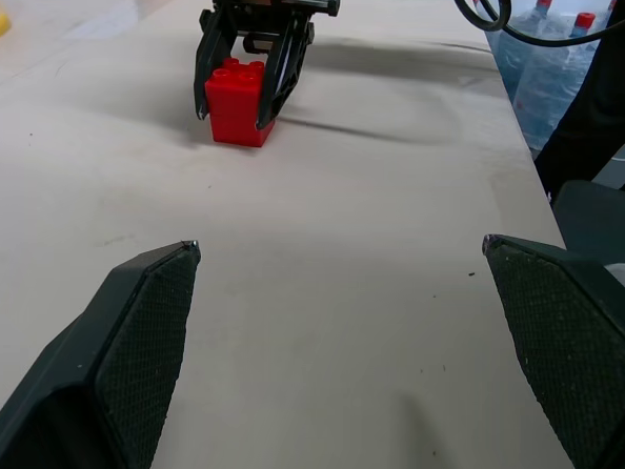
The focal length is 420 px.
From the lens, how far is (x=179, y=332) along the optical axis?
3.47 inches

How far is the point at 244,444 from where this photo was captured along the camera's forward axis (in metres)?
0.129

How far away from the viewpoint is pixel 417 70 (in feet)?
1.133

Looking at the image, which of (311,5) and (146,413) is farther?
(311,5)

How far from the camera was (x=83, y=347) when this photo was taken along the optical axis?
0.197 feet

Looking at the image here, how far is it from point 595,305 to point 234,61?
231 mm

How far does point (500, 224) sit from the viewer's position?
0.210m

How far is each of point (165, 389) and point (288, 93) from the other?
0.209m

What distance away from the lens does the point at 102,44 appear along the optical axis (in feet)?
1.345

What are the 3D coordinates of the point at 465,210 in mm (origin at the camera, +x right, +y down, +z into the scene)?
(80, -13, 219)

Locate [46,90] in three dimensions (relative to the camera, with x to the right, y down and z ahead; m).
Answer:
(-0.213, -0.116, 0.327)

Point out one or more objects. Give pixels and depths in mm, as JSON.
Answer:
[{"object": "red cube", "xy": [236, 105], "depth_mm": 236}]

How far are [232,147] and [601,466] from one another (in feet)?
0.779

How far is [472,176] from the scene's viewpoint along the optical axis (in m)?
0.240

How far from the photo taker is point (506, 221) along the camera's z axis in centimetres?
21.2

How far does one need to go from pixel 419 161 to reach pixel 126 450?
0.223 m

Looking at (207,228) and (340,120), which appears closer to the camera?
(207,228)
